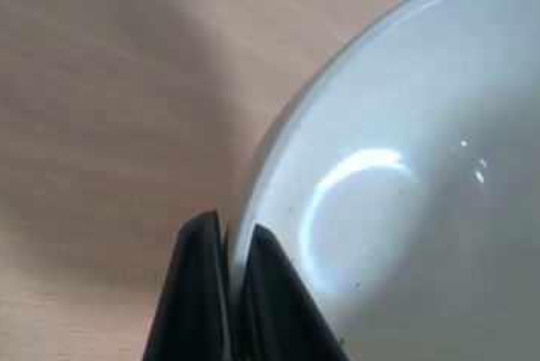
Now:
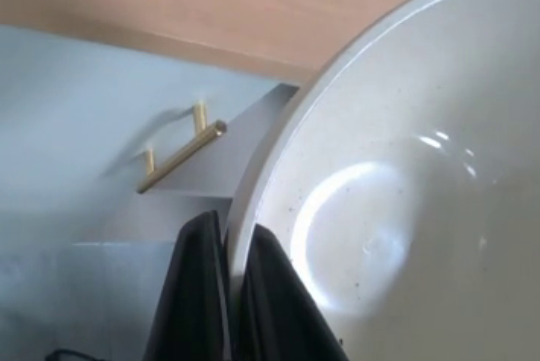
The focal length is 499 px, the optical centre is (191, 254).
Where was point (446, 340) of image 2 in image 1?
out of view
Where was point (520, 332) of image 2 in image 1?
out of view
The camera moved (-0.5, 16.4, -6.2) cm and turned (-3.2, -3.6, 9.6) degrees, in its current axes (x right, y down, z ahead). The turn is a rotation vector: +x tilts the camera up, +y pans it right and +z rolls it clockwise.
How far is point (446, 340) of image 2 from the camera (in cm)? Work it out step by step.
In image 1: out of view, so can't triangulate
Estimated depth ~ 16.3 cm
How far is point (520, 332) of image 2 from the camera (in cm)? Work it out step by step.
In image 1: out of view, so can't triangulate
Estimated depth ~ 15.7 cm
